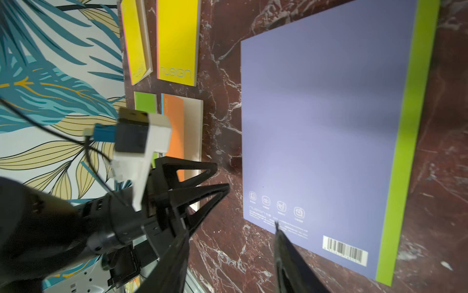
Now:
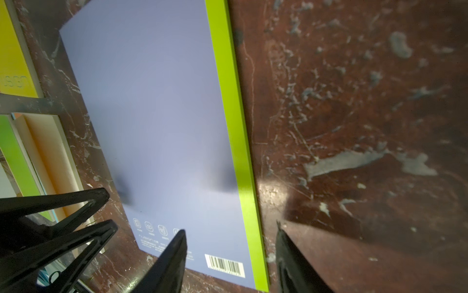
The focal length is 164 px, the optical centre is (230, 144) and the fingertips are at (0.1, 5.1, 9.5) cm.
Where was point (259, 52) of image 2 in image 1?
[456, 77]
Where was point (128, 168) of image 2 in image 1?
[261, 152]
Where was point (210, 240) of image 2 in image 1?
[335, 225]
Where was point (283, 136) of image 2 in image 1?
[461, 149]
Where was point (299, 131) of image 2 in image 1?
out of view
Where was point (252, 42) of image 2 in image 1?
[450, 68]
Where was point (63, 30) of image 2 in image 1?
[244, 42]
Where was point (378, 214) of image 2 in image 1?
out of view
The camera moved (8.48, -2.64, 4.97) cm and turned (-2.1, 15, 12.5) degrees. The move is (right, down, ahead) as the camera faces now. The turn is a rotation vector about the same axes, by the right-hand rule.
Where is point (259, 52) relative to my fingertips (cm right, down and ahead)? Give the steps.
Same point in image 1: (456, 77)
Lens distortion: small
Corrected for the turn = (456, 77) rotated by (2.1, -15, -12.5) degrees = (351, 54)
Shift in x = 351 - 259 = 92 px
Pixels from centre = 351 - 230 = 121 px
Depth = (focal length * move right - pixels from centre * move ahead) / shift = (164 * 8.48 - 121 * 4.97) / 92 = (1390.72 - 601.37) / 92 = 789.35 / 92 = 8.6 cm
Right of the camera: about 1.5 cm
Down from the camera: about -4.4 cm
Offset = (right, down, depth) - fingertips = (1.5, -4.4, 8.6) - (0.1, 5.1, 9.5) = (1.4, -9.5, -0.9) cm
Between the fingers? no
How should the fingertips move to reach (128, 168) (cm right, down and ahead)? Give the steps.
Same point in image 1: (261, 152)
Lens distortion: small
Corrected for the turn = (261, 152) rotated by (2.1, -15, -12.5) degrees = (218, 144)
Shift in x = 218 - 128 = 90 px
Pixels from centre = 218 - 230 = -12 px
Depth = (focal length * move right - pixels from centre * move ahead) / shift = (164 * 8.48 - (-12) * 4.97) / 90 = (1390.72 - (-59.64)) / 90 = 1450.36 / 90 = 16.1 cm
Right of the camera: about -10.0 cm
Down from the camera: about 2.2 cm
Offset = (right, down, depth) - fingertips = (-10.0, 2.2, 16.1) - (0.1, 5.1, 9.5) = (-10.1, -2.9, 6.6) cm
Between the fingers? no
